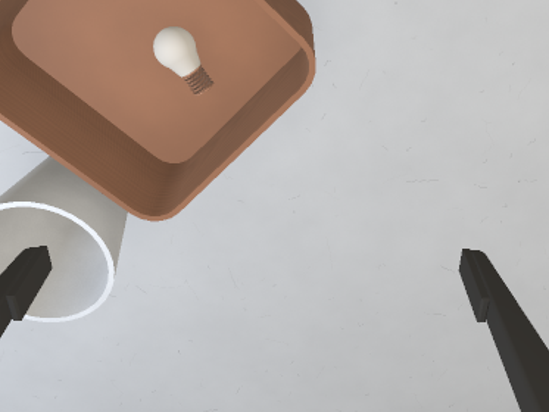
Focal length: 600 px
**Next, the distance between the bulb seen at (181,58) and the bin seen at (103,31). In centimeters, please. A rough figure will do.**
5 centimeters

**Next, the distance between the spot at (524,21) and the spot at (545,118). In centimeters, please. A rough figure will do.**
7 centimeters

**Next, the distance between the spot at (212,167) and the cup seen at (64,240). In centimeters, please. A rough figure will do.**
12 centimeters

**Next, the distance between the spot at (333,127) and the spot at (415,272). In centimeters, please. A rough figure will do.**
13 centimeters

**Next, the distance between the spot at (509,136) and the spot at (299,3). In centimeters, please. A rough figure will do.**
16 centimeters

